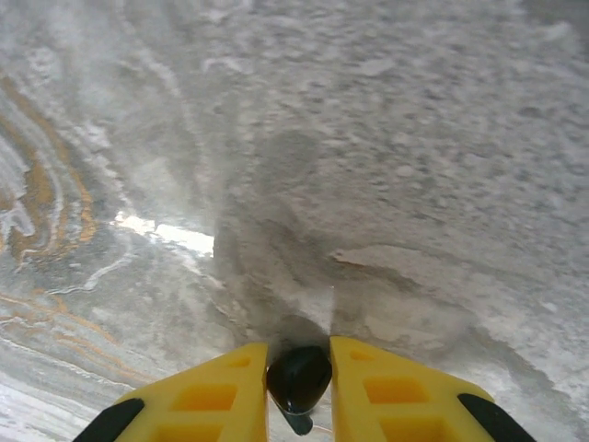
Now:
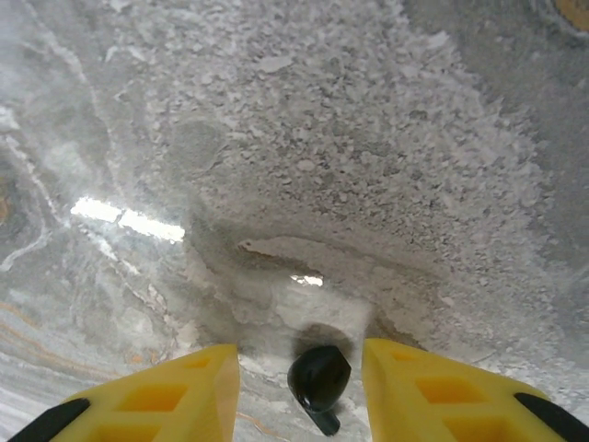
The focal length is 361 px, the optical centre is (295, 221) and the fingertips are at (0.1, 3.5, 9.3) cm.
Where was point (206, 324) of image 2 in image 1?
[290, 338]
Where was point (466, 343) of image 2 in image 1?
[568, 350]
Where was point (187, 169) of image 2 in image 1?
[279, 180]
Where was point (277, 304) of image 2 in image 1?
[366, 315]
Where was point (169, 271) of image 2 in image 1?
[255, 284]
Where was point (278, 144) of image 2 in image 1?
[376, 150]
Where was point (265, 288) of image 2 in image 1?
[354, 299]
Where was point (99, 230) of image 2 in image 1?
[185, 245]
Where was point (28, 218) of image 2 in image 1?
[115, 236]
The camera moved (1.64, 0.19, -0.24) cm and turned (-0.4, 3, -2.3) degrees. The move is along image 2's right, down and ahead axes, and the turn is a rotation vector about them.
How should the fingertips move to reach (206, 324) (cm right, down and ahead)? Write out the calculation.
In image 1: (290, 338)
Lens distortion: small
Corrected for the turn = (290, 338) rotated by (0.4, -3, 2.3) degrees = (266, 335)
Disparity in x = 266 - 206 = 60 px
Pixels from centre = 266 - 295 = -29 px
Depth = (focal length * move right - pixels from centre * move ahead) / disparity = (361 * 1.64 - (-29) * (-0.24)) / 60 = (592.04 - 6.96) / 60 = 585.08 / 60 = 9.8 cm
Right of the camera = (x - centre x) * depth / focal length = (206 - 295) * 9.8 / 361 = -2.4 cm
Down from the camera = (y - centre y) * depth / focal length = (324 - 221) * 9.8 / 361 = 2.8 cm
From the fingertips = (right, down, depth) - fingertips = (-2.4, 2.8, 9.8) - (0.1, 3.5, 9.3) = (-2.5, -0.7, 0.5) cm
Between the fingers? maybe
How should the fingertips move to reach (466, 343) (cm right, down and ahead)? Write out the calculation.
In image 1: (568, 350)
Lens distortion: small
Corrected for the turn = (568, 350) rotated by (0.4, -3, 2.3) degrees = (534, 353)
Disparity in x = 534 - 466 = 68 px
Pixels from centre = 534 - 295 = 239 px
Depth = (focal length * move right - pixels from centre * move ahead) / disparity = (361 * 1.64 - 239 * (-0.24)) / 68 = (592.04 - (-57.36)) / 68 = 649.4 / 68 = 9.5 cm
Right of the camera = (x - centre x) * depth / focal length = (466 - 295) * 9.5 / 361 = 4.5 cm
Down from the camera = (y - centre y) * depth / focal length = (343 - 221) * 9.5 / 361 = 3.2 cm
From the fingertips = (right, down, depth) - fingertips = (4.5, 3.2, 9.5) - (0.1, 3.5, 9.3) = (4.4, -0.3, 0.2) cm
Between the fingers? maybe
